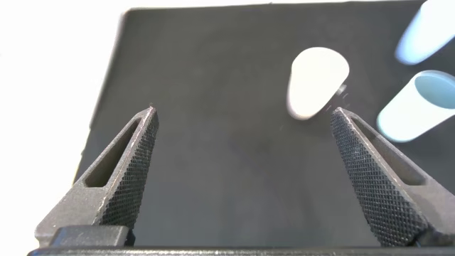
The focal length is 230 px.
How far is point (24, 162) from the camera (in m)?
0.396
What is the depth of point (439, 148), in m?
0.367
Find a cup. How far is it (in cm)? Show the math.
Pixel: (421, 107)
Opposite edges: (405, 86), (431, 127)
Size in the image = sqrt((431 - 405)^2 + (127 - 86)^2) = 49 px
Real size: about 7.0 cm
Distance = focal length * real size / size in the image = 230 * 7.0 / 49 = 32.9 cm
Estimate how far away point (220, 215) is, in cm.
34.8
